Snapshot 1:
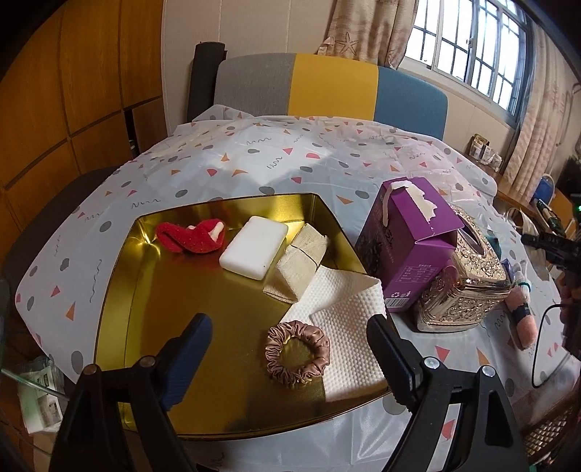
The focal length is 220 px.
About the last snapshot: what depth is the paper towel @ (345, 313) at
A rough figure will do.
8 in.
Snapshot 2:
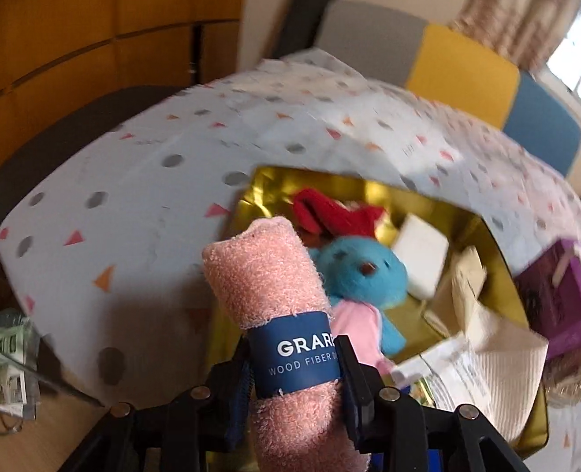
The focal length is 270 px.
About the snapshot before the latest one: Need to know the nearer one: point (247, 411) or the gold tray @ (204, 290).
Point (247, 411).
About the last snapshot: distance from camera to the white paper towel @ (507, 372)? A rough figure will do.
6 in.
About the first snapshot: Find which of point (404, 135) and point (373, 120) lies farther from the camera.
Point (373, 120).
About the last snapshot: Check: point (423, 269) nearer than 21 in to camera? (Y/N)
Y.
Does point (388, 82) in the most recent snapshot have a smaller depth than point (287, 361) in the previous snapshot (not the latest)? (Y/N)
N.
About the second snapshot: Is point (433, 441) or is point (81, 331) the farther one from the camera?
Point (81, 331).
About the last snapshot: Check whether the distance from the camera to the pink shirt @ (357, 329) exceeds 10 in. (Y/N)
N.
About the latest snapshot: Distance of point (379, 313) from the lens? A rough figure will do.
7 in.
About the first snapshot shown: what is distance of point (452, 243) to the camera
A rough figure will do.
7 in.
